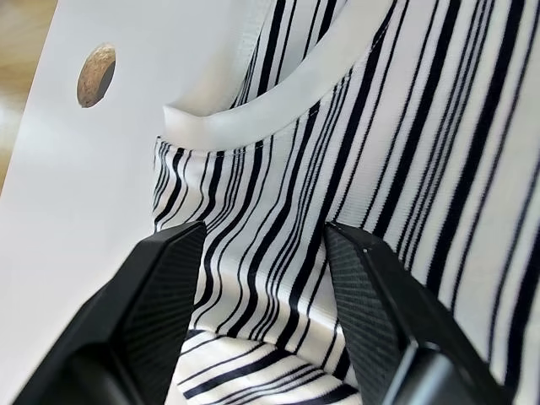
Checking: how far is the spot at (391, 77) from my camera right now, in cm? 9.1 cm
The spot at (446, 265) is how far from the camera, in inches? 3.2 in
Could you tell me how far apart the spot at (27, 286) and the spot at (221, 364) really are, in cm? 19.5 cm
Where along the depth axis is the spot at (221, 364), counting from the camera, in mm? 109 mm
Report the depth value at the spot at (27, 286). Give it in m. 0.200 m
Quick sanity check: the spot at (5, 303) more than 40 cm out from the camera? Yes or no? No
